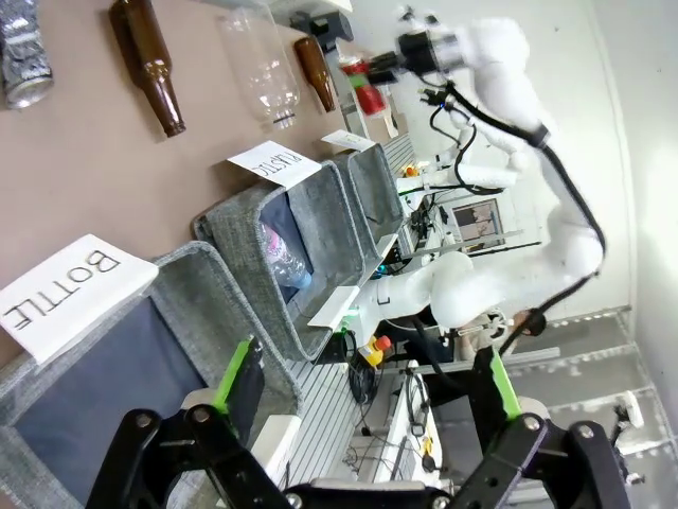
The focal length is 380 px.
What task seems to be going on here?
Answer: Sorting items into labelled bins
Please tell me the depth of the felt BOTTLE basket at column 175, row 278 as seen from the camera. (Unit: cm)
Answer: 38.6 centimeters
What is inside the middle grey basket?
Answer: A clear plastic bottle is lying inside the middle grey basket.
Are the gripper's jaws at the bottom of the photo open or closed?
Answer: The jaws are open, with a wide gap between them.
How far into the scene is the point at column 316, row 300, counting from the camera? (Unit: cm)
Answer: 66.0 centimeters
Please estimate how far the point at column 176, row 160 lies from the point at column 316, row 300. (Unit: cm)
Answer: 33.0 centimeters
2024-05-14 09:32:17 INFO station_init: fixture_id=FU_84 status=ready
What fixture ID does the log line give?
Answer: FU_84
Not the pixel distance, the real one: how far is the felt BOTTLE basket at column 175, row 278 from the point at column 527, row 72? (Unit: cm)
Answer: 336.8 centimeters
